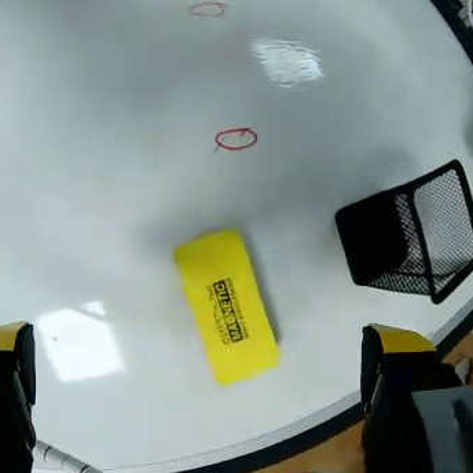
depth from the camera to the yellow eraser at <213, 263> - 0.197m
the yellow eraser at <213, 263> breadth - 0.047m
